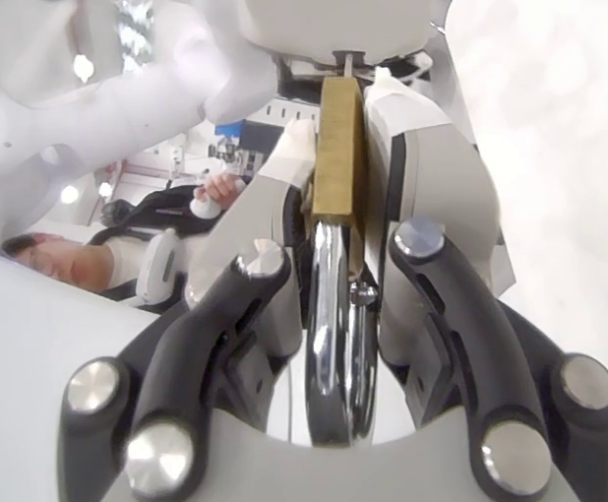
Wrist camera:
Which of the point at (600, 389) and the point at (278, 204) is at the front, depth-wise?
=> The point at (600, 389).
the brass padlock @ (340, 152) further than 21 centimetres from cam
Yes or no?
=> No.
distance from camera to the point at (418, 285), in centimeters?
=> 8 centimetres.
